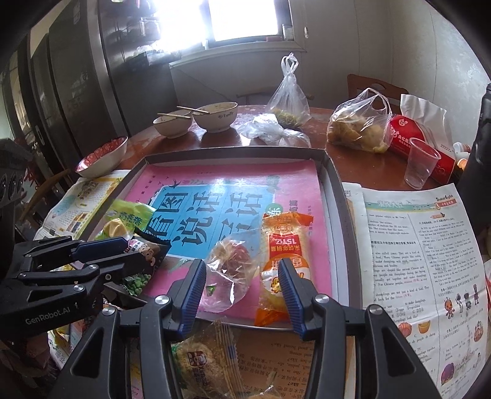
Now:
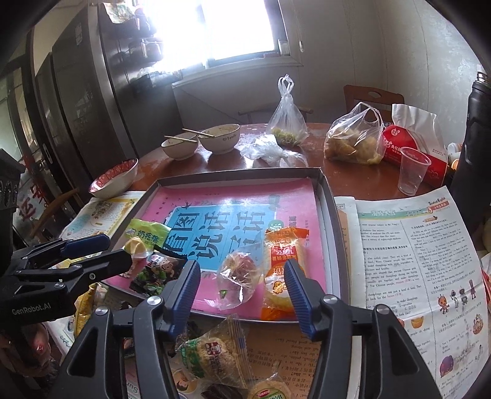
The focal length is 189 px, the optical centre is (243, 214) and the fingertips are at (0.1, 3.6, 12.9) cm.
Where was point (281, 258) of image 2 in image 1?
[282, 249]
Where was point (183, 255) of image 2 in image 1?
[166, 240]
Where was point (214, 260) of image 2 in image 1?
[202, 248]
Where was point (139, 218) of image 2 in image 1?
[122, 198]
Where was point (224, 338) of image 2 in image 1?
[211, 345]
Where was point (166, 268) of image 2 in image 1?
[145, 256]
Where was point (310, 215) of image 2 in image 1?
[313, 200]
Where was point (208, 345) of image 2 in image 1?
[191, 354]
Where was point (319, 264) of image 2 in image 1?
[324, 257]
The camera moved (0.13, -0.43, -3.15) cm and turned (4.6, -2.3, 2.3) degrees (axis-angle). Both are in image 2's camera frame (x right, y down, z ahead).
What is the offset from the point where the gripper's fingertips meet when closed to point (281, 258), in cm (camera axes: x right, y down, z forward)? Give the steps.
Match in image 1: (282, 249)
Lens distortion: small
Without the rotation = (282, 249) rotated by (-4.6, 2.3, -2.3) degrees = (292, 264)
Disparity in x = 292 - 281 = 11 px
Pixels from centre = 292 - 243 = 49 px
Depth = (focal length * move right - pixels from centre * move ahead) / disparity = (189 * 0.13 - 49 * (-3.15)) / 11 = (24.57 - (-154.35)) / 11 = 178.92 / 11 = 16.3 cm
Right of the camera ≈ 3.4 cm
Down from the camera ≈ 4.0 cm
From the fingertips = (right, down, depth) - fingertips = (3.4, 4.0, 16.3) - (0.1, 3.6, 12.9) = (3.3, 0.4, 3.4) cm
If I closed now, would that point be between the fingertips? no
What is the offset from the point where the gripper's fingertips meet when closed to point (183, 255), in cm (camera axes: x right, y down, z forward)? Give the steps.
Match in image 1: (166, 240)
Lens distortion: small
Without the rotation = (166, 240) rotated by (-4.6, 2.3, -2.3) degrees = (175, 258)
Disparity in x = 175 - 183 = -8 px, too small to triangulate
Depth ≈ 21.2 cm
Right of the camera ≈ -7.1 cm
Down from the camera ≈ 4.8 cm
From the fingertips = (right, down, depth) - fingertips = (-7.1, 4.8, 21.2) - (0.1, 3.6, 12.9) = (-7.2, 1.2, 8.3) cm
If I closed now, would that point be between the fingertips? no
